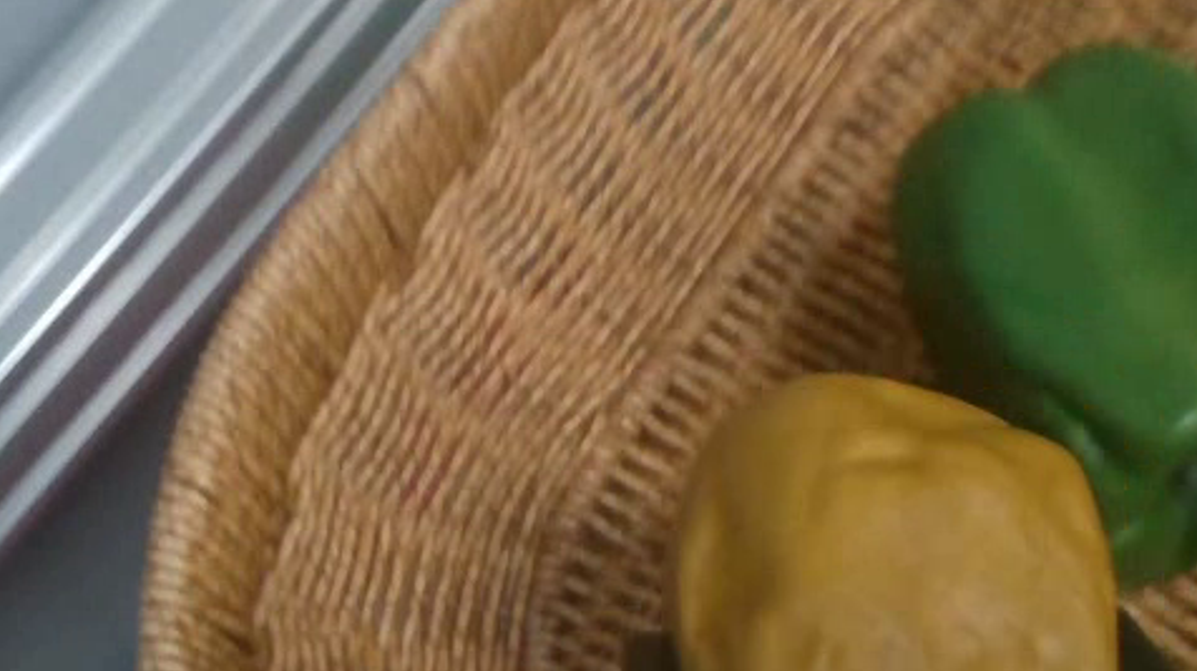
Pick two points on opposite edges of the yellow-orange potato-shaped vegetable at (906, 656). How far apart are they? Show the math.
True size ≈ 4.5 cm
Endpoints: (678, 662), (1118, 652)
Apparent size = √((1118 - 678)² + (662 - 652)²) = 440 px
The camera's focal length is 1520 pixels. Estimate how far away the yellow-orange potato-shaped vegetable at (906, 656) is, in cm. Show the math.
Distance = focal length · true size / apparent size = 1520 · 4.5 / 440 = 15.5 cm
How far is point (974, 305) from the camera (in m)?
0.25
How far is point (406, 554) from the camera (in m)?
0.28
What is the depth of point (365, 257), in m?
0.28
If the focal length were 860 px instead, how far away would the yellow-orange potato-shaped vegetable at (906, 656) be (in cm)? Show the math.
Distance = focal length · true size / apparent size = 860 · 4.5 / 440 = 8.8 cm
